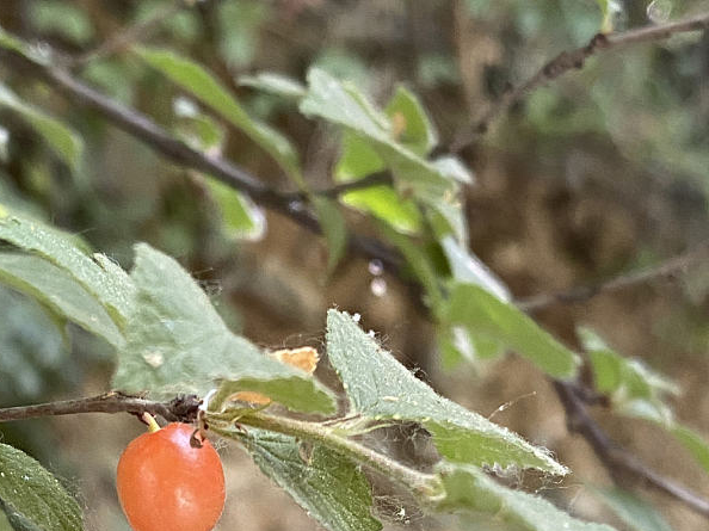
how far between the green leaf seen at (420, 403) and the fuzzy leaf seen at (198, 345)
1.0 inches
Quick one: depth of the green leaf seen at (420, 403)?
4.9 inches
